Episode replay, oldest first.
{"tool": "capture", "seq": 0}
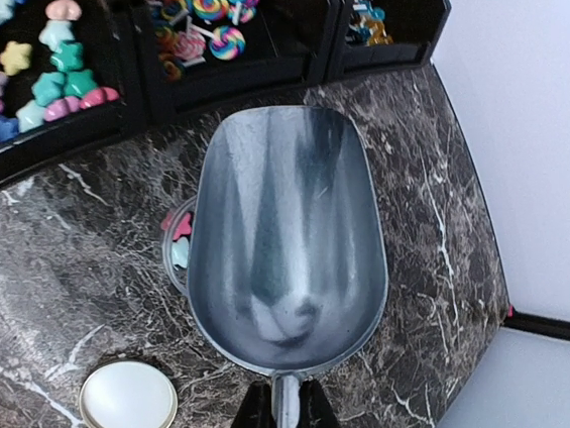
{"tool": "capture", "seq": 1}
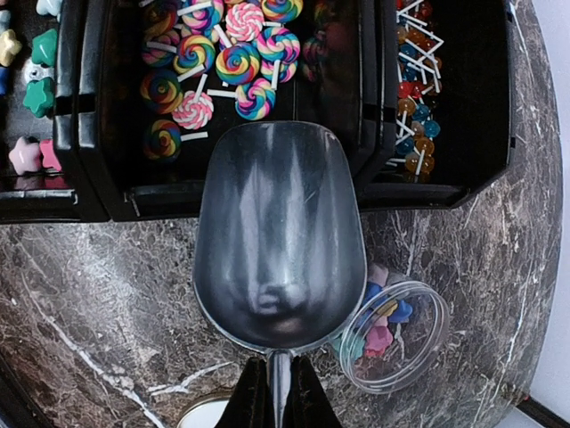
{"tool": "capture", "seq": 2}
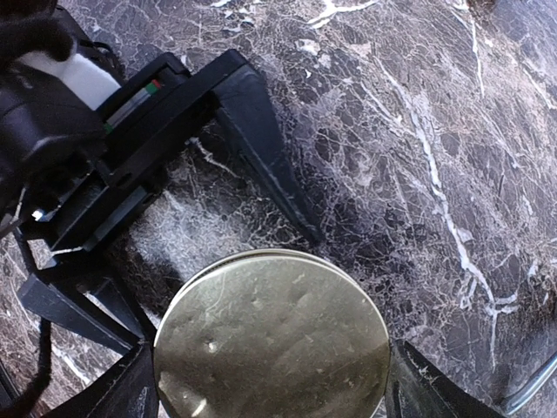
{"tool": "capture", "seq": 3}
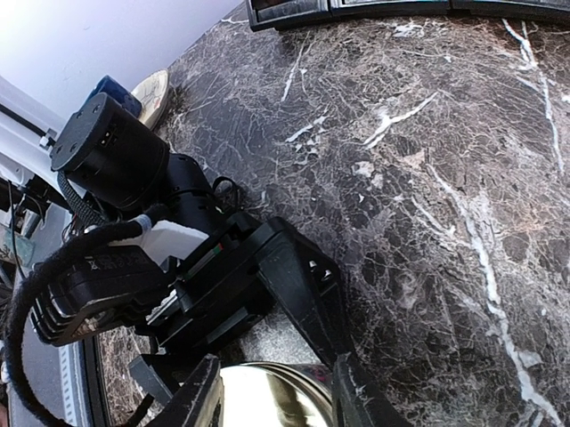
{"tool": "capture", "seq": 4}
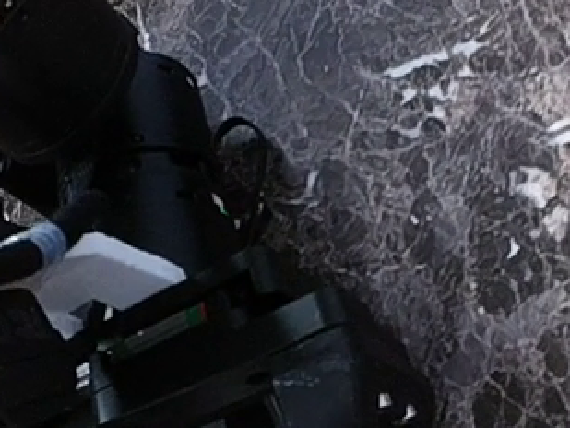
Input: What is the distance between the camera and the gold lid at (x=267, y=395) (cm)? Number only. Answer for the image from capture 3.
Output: 12
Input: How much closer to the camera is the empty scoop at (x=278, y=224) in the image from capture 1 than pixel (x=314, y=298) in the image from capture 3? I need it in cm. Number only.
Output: 4
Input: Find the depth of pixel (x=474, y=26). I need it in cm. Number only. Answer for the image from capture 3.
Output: 19
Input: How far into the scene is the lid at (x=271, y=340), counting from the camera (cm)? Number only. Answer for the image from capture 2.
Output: 9
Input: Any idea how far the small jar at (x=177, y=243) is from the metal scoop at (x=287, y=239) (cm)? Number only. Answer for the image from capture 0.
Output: 17
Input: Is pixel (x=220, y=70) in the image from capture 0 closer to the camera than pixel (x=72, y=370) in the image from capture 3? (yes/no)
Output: Yes.
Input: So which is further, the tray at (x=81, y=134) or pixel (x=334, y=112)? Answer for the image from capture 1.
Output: pixel (x=334, y=112)
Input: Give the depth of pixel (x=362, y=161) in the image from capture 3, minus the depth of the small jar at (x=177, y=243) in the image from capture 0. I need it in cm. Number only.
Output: -6
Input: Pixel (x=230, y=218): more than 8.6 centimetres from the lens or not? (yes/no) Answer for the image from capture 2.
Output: Yes.
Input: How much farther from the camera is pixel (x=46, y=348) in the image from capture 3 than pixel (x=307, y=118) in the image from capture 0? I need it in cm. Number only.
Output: 23
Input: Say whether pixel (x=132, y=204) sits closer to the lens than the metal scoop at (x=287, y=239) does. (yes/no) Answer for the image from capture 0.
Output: No.
